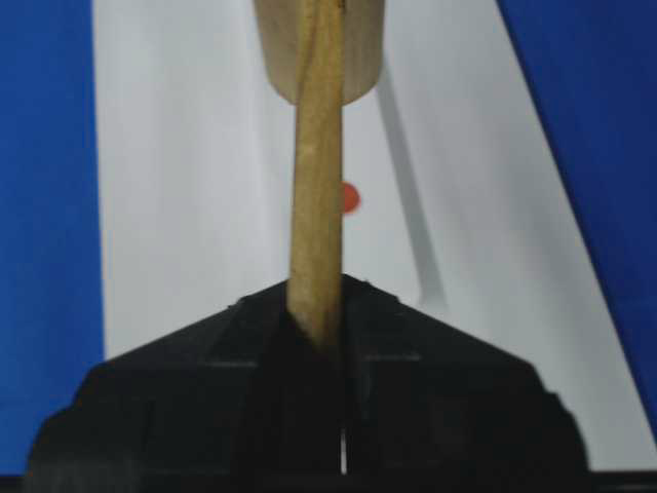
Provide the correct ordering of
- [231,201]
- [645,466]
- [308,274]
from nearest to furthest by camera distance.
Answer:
[308,274], [645,466], [231,201]

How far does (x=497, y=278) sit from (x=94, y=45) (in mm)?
252

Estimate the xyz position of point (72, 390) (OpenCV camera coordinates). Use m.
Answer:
(-0.110, 0.059, 0.291)

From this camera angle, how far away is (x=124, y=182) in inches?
13.16

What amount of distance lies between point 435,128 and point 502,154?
3.7 cm

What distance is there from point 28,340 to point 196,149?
4.82 inches

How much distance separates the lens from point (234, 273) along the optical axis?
1.027 feet

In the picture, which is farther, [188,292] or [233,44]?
[233,44]

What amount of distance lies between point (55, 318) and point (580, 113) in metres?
0.285

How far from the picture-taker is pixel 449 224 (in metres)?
0.326

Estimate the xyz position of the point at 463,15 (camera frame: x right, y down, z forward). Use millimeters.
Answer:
(80, -138, 384)

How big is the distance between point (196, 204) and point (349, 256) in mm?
85

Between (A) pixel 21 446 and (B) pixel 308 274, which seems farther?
(A) pixel 21 446

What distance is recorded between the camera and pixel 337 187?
13.5cm

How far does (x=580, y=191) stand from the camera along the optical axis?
1.102ft

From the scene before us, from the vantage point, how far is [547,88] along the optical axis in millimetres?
364

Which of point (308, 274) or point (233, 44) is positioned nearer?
point (308, 274)

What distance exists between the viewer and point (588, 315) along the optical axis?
1.007ft

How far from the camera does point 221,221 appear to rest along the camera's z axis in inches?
12.79

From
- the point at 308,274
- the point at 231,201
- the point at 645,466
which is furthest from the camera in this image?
the point at 231,201

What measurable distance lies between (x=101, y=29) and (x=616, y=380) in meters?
0.325

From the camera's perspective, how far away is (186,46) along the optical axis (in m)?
0.371

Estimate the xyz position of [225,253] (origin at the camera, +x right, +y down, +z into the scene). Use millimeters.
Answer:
(-47, -2, 318)
